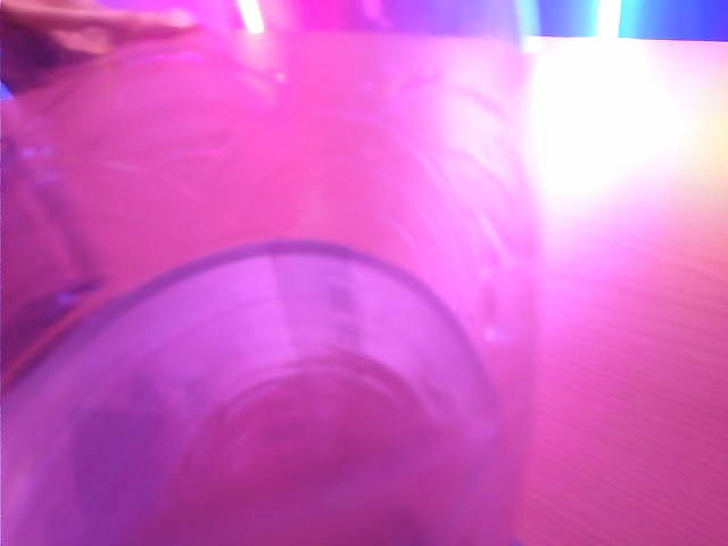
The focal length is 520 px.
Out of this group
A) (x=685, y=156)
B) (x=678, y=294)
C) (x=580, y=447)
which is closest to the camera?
(x=580, y=447)

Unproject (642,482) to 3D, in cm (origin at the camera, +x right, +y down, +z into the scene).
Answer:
(9.6, 7.5, 18.3)

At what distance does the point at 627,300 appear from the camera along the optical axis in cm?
25.6

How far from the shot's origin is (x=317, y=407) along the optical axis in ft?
0.728

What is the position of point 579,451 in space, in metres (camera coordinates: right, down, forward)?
(0.079, 0.068, 0.197)

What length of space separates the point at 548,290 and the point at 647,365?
0.204ft

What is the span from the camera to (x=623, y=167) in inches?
14.16

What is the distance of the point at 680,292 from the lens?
0.255m

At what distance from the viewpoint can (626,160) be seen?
0.367 metres

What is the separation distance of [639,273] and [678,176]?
0.111 metres

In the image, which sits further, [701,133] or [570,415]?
[701,133]

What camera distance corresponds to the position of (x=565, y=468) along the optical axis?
7.56 inches

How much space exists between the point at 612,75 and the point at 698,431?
1.343 ft

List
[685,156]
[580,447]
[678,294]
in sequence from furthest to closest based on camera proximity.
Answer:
[685,156]
[678,294]
[580,447]

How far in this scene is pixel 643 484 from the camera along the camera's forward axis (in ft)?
0.600

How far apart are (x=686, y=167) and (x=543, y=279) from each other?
155 millimetres

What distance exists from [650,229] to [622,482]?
0.550 ft

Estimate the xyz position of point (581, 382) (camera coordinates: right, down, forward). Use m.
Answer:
(0.090, 0.047, 0.221)

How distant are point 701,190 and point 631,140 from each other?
8.2 cm

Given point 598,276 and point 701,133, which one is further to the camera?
point 701,133

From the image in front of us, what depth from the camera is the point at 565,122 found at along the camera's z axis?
0.431 metres

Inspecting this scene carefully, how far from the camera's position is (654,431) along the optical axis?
198 mm

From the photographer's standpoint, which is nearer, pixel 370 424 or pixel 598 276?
pixel 370 424
